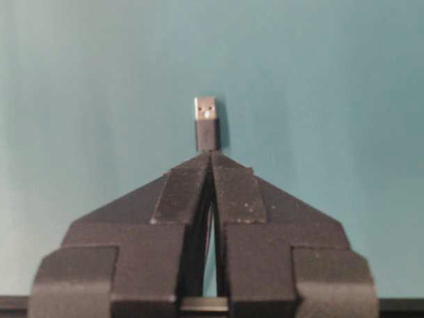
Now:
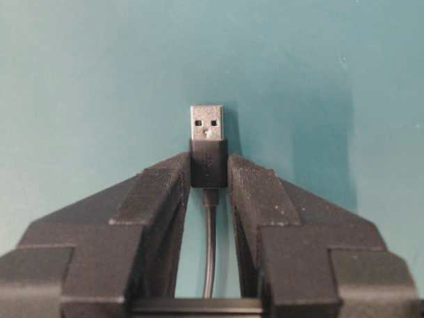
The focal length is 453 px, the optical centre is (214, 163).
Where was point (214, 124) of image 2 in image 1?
[210, 108]
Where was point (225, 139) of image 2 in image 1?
[218, 119]
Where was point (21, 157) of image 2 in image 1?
[88, 139]
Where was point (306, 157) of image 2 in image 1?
[269, 132]
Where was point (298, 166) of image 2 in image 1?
[264, 138]
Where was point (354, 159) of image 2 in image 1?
[299, 132]
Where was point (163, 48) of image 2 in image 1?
[180, 69]
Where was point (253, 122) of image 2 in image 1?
[235, 111]
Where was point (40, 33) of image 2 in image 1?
[107, 63]
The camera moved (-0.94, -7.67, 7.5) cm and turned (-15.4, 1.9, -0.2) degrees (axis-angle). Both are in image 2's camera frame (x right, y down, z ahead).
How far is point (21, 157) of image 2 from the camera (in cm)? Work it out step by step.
Match in image 1: (88, 139)
Lens distortion: small
Without the rotation = (88, 139) rotated by (15.4, -1.9, 0.2) degrees = (65, 11)
Disparity in y = 11 − 157 = -146 px
Pixels from centre = 11 − 163 = -152 px
Depth = (focal length × move down − pixels from centre × move ahead) / disparity = (453 × (-7.67) − (-152) × 7.5) / (-146) = (-3474.51 − (-1140)) / (-146) = -2334.51 / (-146) = 16.0 cm
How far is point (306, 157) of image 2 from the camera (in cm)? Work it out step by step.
Match in image 1: (269, 132)
Lens distortion: small
Without the rotation = (269, 132) rotated by (15.4, -1.9, 0.2) degrees = (257, 5)
Disparity in y = 5 − 157 = -152 px
Pixels from centre = 5 − 163 = -158 px
Depth = (focal length × move down − pixels from centre × move ahead) / disparity = (453 × (-7.67) − (-158) × 7.5) / (-152) = (-3474.51 − (-1185)) / (-152) = -2289.51 / (-152) = 15.1 cm
